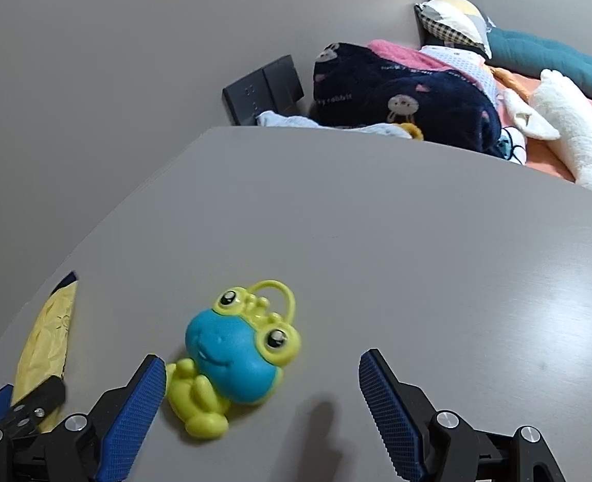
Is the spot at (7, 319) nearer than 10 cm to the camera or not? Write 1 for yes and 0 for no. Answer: 0
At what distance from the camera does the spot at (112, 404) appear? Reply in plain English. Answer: The photo places the spot at (112, 404) at a depth of 7.2 cm.
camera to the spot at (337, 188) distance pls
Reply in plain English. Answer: Relative to the camera, the spot at (337, 188) sits at a depth of 23.6 cm.
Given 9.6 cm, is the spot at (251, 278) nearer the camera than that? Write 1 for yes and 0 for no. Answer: 0
